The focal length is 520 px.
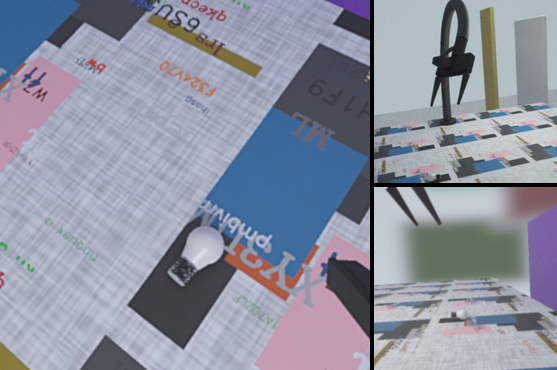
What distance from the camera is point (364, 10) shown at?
777 mm

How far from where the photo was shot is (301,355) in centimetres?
33.0

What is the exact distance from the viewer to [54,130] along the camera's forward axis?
0.40 m

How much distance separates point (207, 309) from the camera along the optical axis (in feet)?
1.12

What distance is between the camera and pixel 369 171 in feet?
1.22

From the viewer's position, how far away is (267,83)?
1.330ft

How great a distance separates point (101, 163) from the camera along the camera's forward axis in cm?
38.7

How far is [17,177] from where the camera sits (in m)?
0.39

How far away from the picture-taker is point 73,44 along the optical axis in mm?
432
